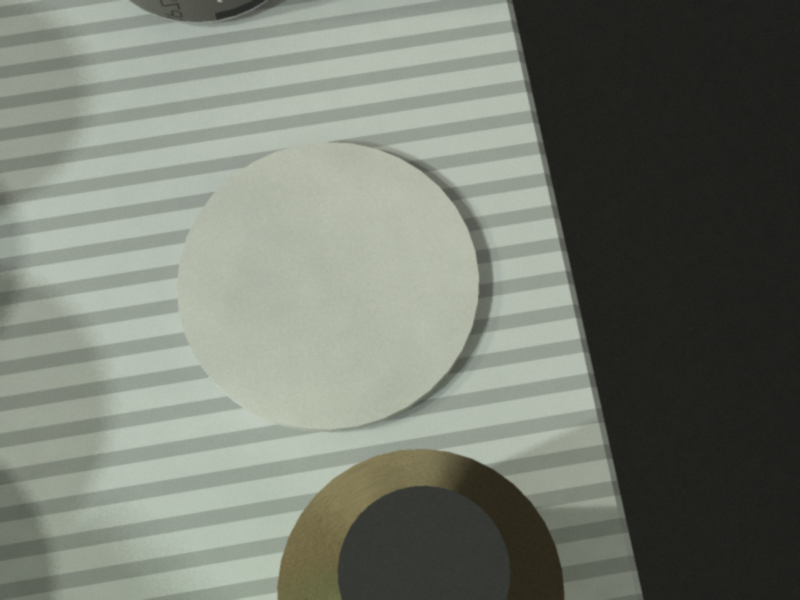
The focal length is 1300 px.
width of the coaster in scene (m) = 0.086
the coaster camera distance (m) = 0.371
